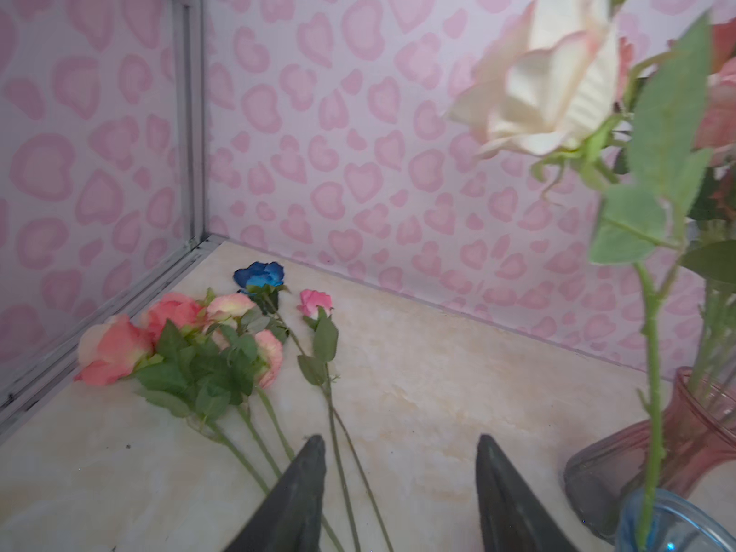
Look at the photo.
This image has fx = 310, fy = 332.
In tool terms, how much left/right and up/down until the tool tip points at the pink vase?

Just 25.6 cm to the right and 28.9 cm down.

hmm, the bloom at x=113, y=343... left of my hand or right?

For the bloom at x=113, y=343, it's left.

Do we move right or left to line up with the pink rosebud at x=267, y=342?

Left, I think.

